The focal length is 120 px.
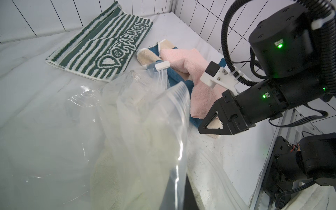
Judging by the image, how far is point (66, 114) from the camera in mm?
258

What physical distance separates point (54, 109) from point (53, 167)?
4.47 inches

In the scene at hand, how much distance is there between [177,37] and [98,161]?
1.693 ft

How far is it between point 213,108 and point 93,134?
256 mm

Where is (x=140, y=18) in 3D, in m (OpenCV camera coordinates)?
(-0.136, -0.328, 0.475)

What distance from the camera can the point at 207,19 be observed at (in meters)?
0.558

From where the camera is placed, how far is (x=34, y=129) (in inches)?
9.06

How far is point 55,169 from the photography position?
0.212 m

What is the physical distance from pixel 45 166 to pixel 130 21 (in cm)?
47.3

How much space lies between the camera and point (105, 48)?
1.175ft

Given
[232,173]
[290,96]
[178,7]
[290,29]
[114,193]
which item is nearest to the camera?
[290,29]

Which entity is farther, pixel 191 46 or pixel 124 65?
pixel 191 46

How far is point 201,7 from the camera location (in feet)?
1.807

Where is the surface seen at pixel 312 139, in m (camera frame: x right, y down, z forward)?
(0.322, 0.074, 0.273)

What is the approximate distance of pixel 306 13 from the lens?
0.376ft

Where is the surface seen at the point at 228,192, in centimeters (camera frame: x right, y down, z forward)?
(12.7, 19.3, 27.7)

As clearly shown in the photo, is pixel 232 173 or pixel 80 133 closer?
pixel 80 133

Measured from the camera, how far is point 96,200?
0.208m

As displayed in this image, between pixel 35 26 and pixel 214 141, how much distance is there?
0.591 metres

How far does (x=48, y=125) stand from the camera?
0.787ft

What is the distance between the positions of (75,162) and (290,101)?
368mm

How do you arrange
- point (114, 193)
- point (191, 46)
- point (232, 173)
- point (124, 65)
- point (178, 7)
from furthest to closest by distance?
point (178, 7) > point (191, 46) > point (124, 65) > point (232, 173) > point (114, 193)

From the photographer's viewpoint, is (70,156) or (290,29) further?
(70,156)
